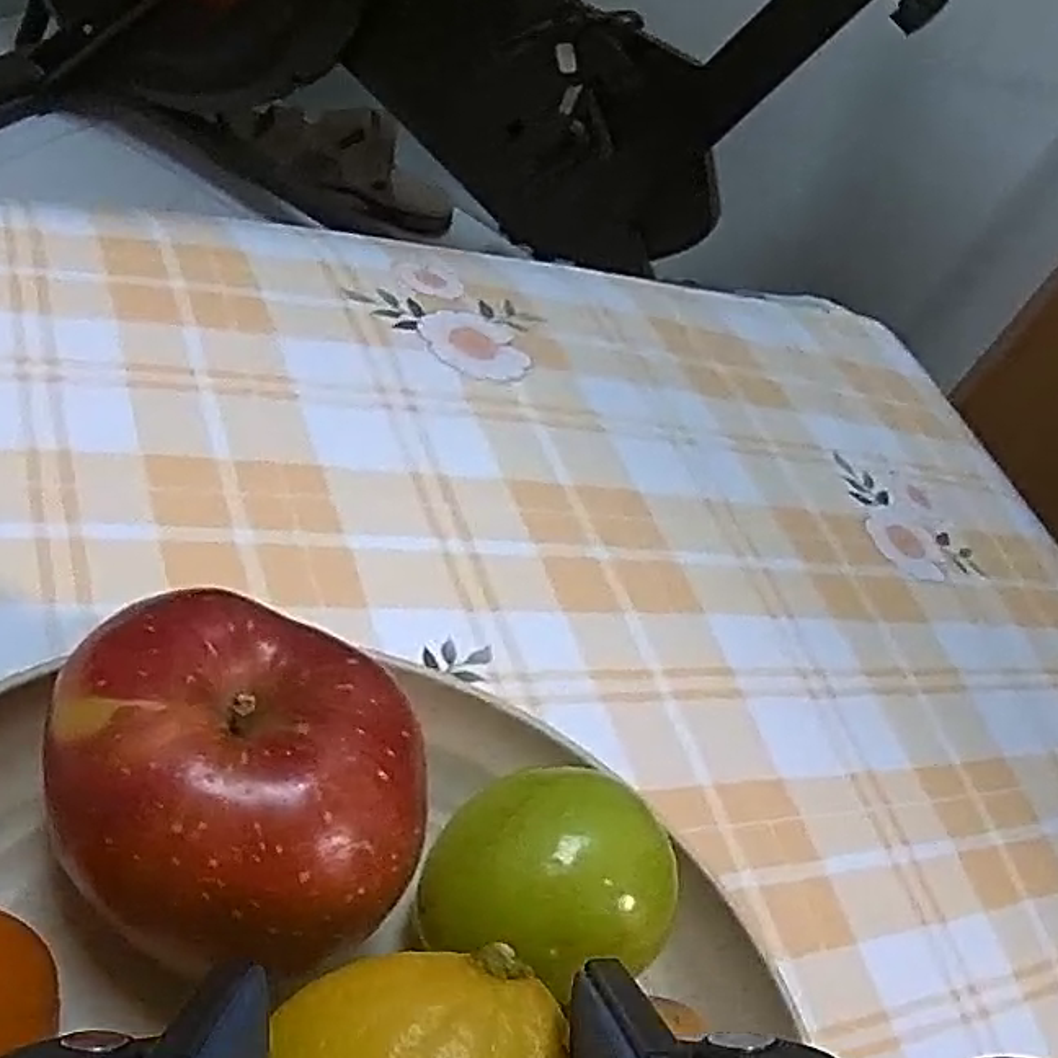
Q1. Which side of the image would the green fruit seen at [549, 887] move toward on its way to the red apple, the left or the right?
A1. Left

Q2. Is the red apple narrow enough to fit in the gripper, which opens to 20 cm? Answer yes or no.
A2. Yes

